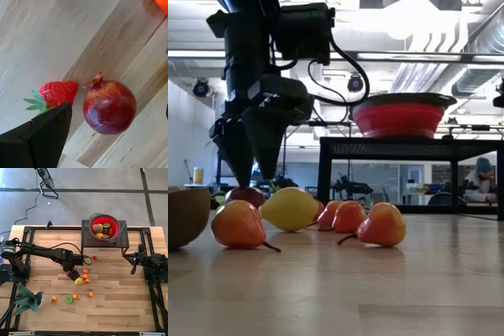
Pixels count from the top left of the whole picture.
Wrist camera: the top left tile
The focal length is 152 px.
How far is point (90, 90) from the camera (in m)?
0.13
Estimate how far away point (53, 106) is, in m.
0.13
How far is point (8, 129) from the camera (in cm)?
15.7
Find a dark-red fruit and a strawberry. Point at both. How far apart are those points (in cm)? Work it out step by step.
Dark-red fruit: at (109, 106), depth ≈ 11.7 cm
Strawberry: at (53, 94), depth ≈ 12.6 cm
Gap across the image ≈ 4.8 cm
Depth gap = 12.6 − 11.7 = 0.9 cm
Distance = √(gap across the image² + depth gap²) = √(4.8² + 0.9²) = 4.9 cm
